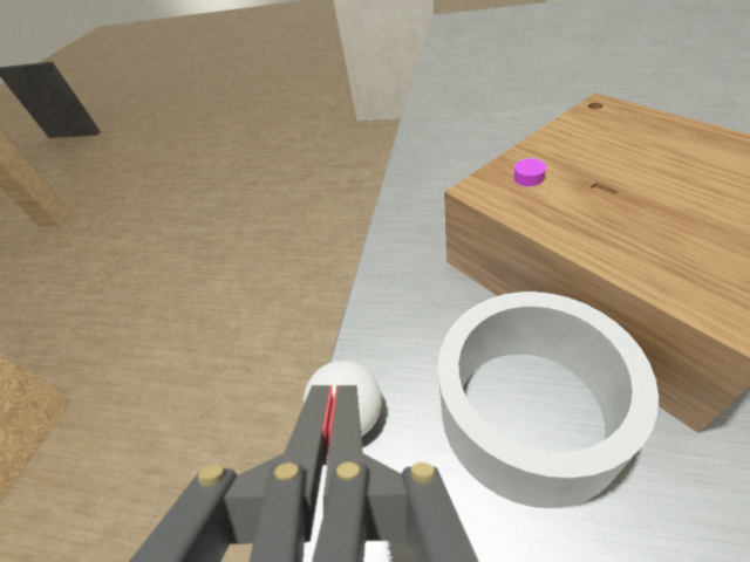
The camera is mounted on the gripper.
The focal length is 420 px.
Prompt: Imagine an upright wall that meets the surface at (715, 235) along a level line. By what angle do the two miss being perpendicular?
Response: about 0°

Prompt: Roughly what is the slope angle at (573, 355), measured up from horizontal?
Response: about 90°

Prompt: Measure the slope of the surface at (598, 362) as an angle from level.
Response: about 90°

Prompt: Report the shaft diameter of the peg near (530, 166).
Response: about 18 mm

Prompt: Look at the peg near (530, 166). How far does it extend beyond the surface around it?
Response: about 8 mm

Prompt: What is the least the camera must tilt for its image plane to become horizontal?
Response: about 43°

